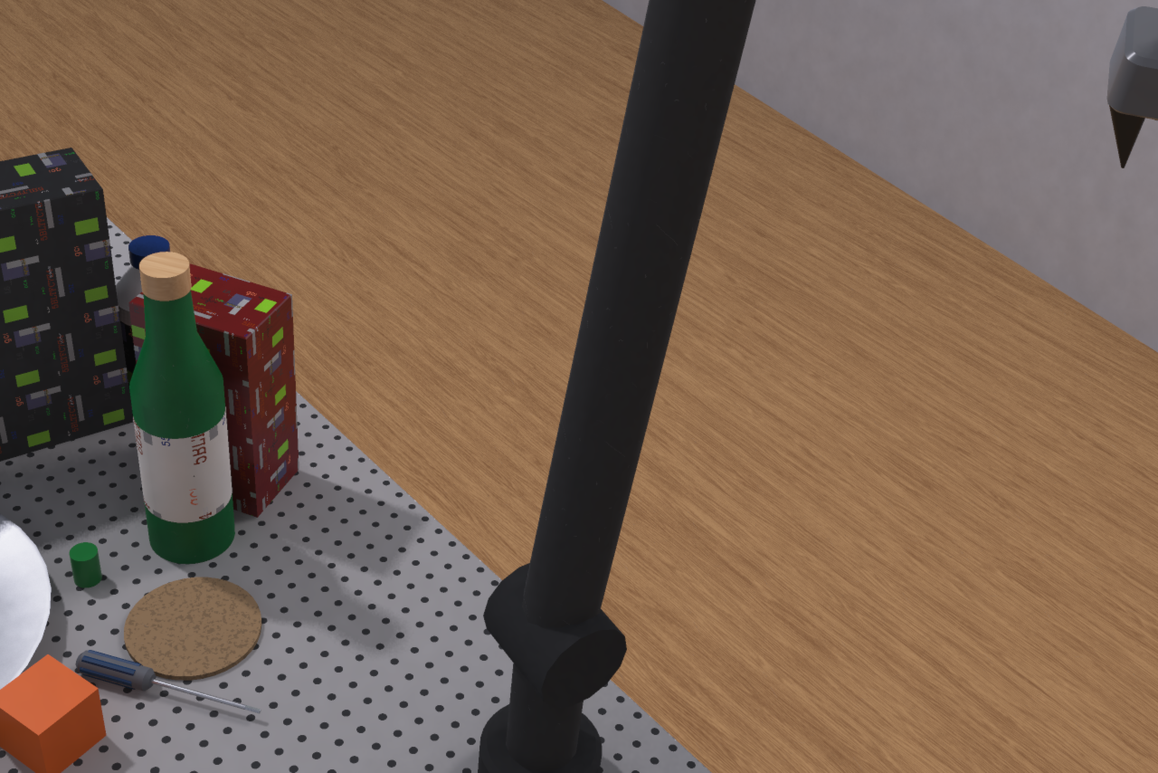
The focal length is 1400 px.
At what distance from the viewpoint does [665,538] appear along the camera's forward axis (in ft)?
7.66

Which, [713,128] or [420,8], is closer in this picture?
[713,128]

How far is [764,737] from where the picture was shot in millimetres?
2022

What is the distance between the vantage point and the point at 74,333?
3.378ft

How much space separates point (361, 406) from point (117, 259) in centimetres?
126.2

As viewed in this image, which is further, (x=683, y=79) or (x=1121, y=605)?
(x=1121, y=605)

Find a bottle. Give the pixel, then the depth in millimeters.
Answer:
(180, 422), 913 millimeters

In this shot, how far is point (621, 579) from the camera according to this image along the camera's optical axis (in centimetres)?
224.9

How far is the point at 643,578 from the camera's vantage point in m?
2.25

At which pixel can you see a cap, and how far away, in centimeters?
[85,565], 95.0 centimeters

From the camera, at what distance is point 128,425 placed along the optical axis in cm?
110.2

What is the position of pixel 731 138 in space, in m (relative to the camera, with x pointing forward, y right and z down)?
(3.513, 0.382, -0.622)

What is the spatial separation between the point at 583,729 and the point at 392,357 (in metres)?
1.85

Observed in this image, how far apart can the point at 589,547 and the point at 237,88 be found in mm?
2997

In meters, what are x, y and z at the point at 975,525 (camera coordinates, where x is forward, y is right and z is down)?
(2.432, 0.688, 0.241)

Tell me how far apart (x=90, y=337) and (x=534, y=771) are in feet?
1.55

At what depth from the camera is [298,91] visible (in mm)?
3498

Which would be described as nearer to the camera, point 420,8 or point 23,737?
point 23,737

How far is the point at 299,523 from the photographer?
40.65 inches
